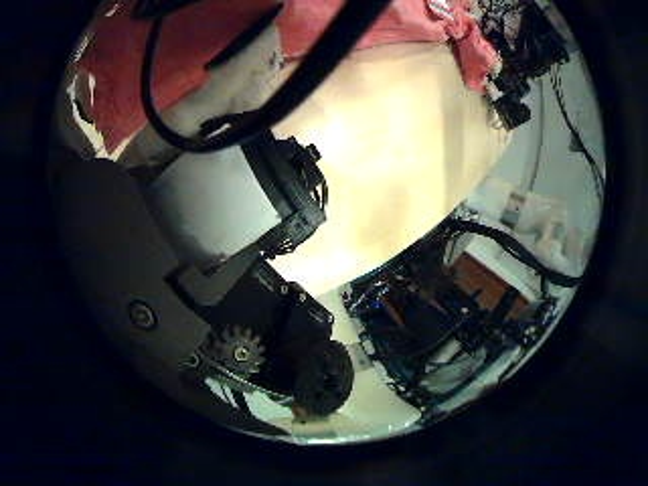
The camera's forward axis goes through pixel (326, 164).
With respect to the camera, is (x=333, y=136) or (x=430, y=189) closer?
(x=333, y=136)

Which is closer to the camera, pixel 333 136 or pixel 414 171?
pixel 333 136

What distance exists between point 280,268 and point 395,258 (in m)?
0.262

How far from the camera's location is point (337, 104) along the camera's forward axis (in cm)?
10.8

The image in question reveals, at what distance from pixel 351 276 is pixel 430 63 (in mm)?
274

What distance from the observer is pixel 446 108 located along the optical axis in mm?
148

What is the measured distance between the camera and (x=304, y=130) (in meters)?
0.106

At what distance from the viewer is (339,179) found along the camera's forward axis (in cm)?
12.6

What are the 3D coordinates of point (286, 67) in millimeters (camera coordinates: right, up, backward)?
(-26, 64, -89)

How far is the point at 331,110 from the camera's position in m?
0.108

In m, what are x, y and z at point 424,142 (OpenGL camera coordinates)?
(0.106, 0.023, -0.148)

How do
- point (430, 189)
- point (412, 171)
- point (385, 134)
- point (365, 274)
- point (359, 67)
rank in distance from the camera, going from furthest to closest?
point (365, 274) → point (430, 189) → point (412, 171) → point (385, 134) → point (359, 67)

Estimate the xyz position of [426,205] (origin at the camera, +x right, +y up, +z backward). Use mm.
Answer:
(136, -56, -181)

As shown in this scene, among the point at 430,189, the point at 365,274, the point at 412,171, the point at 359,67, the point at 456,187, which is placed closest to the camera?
the point at 359,67

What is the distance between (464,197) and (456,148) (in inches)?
5.26

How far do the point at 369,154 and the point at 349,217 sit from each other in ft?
0.204

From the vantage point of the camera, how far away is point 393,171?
143 mm

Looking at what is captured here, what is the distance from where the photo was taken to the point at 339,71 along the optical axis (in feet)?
0.334

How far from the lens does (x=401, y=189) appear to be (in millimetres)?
154

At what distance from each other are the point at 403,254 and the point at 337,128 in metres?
0.320

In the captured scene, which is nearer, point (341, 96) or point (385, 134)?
point (341, 96)

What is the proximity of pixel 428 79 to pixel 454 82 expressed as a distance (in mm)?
63

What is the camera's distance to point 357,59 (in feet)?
0.338
